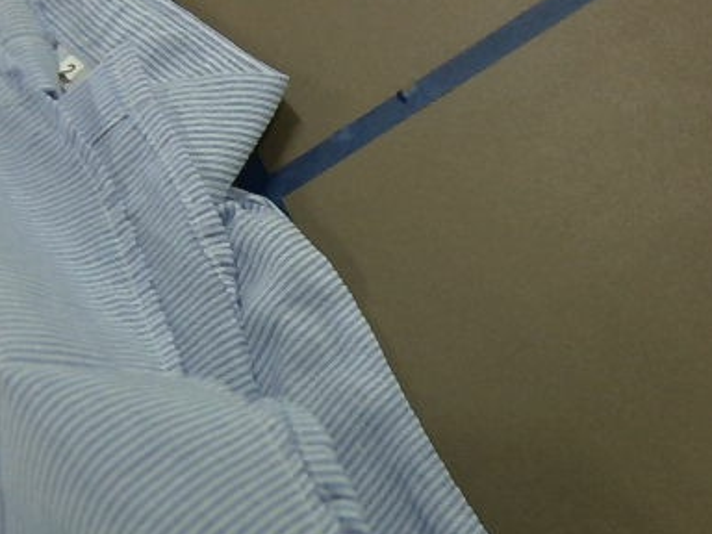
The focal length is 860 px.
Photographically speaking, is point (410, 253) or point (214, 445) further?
point (410, 253)

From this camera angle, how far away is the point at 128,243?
269 millimetres

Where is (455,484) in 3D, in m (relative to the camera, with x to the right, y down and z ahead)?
(0.024, 0.054, 0.208)

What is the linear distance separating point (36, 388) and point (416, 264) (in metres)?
0.10

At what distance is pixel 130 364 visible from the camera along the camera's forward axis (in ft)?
0.79

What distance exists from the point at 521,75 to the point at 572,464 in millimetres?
116

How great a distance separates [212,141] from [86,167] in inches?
1.76

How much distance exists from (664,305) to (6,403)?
17.3 centimetres

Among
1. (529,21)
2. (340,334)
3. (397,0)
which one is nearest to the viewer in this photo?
(340,334)

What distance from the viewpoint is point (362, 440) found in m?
0.22

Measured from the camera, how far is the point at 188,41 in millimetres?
298

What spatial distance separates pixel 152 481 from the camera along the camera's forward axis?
0.648ft

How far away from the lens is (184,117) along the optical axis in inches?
10.88

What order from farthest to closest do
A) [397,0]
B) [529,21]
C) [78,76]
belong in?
1. [78,76]
2. [397,0]
3. [529,21]

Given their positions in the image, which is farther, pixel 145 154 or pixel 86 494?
pixel 145 154

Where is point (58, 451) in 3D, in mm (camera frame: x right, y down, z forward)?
(-73, 45, 212)

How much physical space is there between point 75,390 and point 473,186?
0.12 metres

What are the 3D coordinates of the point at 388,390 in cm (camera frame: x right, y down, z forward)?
(0.8, 3.2, 22.3)

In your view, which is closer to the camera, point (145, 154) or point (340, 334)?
point (340, 334)

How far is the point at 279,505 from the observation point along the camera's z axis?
189mm

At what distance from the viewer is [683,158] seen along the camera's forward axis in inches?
8.85

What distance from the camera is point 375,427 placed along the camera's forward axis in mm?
219

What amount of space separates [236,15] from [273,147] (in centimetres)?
5.8
